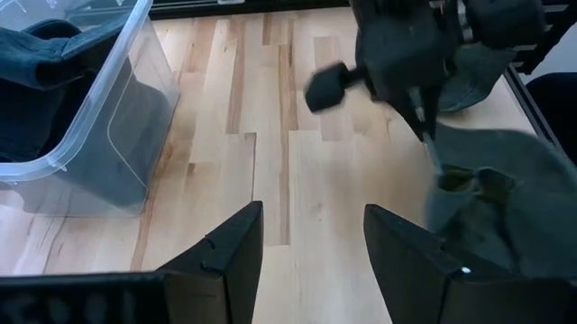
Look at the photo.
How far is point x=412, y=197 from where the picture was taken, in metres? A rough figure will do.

~0.36 m

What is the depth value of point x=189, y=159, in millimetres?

~403 mm

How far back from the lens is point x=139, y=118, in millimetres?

~346 mm

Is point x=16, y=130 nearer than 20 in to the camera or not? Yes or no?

Yes

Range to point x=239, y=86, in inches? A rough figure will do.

~19 in

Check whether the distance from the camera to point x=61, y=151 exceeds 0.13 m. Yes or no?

Yes

